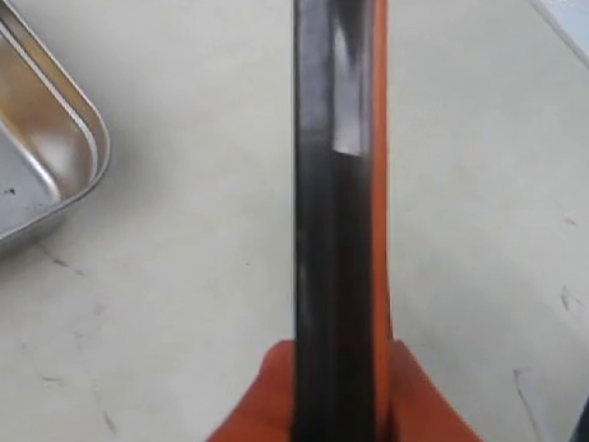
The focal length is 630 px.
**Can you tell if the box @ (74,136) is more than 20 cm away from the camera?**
Yes.

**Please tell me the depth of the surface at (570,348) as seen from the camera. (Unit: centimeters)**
~47.2 cm.

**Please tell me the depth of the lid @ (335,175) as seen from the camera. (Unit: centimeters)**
~8.0 cm.

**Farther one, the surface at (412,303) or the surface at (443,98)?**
The surface at (443,98).

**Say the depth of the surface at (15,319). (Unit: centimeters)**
~30.4 cm.

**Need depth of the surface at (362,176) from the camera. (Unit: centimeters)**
~8.0 cm.

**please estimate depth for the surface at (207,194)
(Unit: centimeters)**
~38.5 cm.

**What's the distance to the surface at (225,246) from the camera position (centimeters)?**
~37.4 cm.

